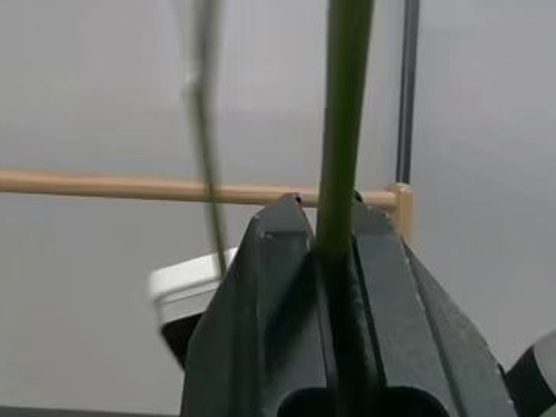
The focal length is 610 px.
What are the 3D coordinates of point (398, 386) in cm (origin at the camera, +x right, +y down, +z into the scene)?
(1.2, 1.8, 6.2)

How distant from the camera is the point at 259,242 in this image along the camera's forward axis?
78 mm

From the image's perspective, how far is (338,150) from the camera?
0.074m

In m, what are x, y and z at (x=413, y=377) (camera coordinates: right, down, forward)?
(0.014, 0.017, 0.063)

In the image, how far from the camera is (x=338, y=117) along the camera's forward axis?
7.2 centimetres

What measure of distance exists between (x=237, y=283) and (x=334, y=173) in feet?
0.060

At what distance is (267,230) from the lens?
8.0cm

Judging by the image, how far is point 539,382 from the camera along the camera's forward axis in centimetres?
37.8

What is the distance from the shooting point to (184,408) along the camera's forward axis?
0.219 feet

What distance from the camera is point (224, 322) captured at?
72mm

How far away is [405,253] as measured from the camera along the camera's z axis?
0.248 feet

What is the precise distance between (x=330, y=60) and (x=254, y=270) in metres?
0.026

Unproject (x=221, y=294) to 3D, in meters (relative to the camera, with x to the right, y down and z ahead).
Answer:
(-0.007, 0.011, 0.076)

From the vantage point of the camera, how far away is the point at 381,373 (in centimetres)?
6.3
